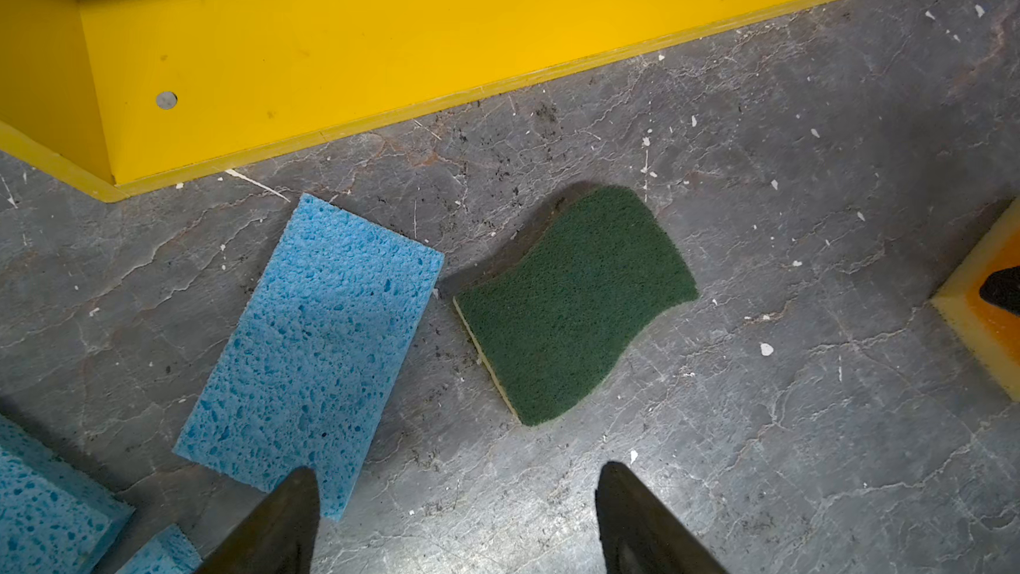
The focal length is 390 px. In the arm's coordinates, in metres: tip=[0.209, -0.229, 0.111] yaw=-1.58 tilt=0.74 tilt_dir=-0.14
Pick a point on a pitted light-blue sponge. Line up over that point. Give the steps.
Pitted light-blue sponge: pixel (302, 378)
Where the gripper would land: (435, 440)
Offset right in the picture ≈ -0.060 m
Offset up in the picture ≈ 0.027 m
Picture right, in the arm's axes = (cos(yaw), sin(yaw)) = (cos(-1.58), sin(-1.58)) = (-0.009, -1.000)
Picture up, in the arm's axes = (-sin(yaw), cos(yaw)) = (1.000, -0.009)
Move = offset right × picture right + offset up × picture up = -0.060 × (-0.009, -1.000) + 0.027 × (1.000, -0.009) = (0.028, 0.060) m
New position = tip + move = (0.209, -0.229) + (0.028, 0.060) = (0.237, -0.169) m
Length of the move = √(0.028² + 0.060²) = 0.066 m
Already lined up (within 0.02 m)? 0.066 ≥ 0.02, so no
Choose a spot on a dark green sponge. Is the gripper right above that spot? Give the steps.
Dark green sponge: pixel (555, 318)
Where the gripper would land: (435, 440)
Offset right in the picture ≈ 0.055 m
Offset up in the picture ≈ 0.054 m
Picture right, in the arm's axes = (cos(yaw), sin(yaw)) = (cos(-1.58), sin(-1.58)) = (-0.009, -1.000)
Picture up, in the arm's axes = (-sin(yaw), cos(yaw)) = (1.000, -0.009)
Move = offset right × picture right + offset up × picture up = 0.055 × (-0.009, -1.000) + 0.054 × (1.000, -0.009) = (0.054, -0.055) m
New position = tip + move = (0.209, -0.229) + (0.054, -0.055) = (0.263, -0.284) m
Length of the move = √(0.054² + (-0.055)²) = 0.077 m
Lined up (within 0.02 m)? 0.077 ≥ 0.02, so no
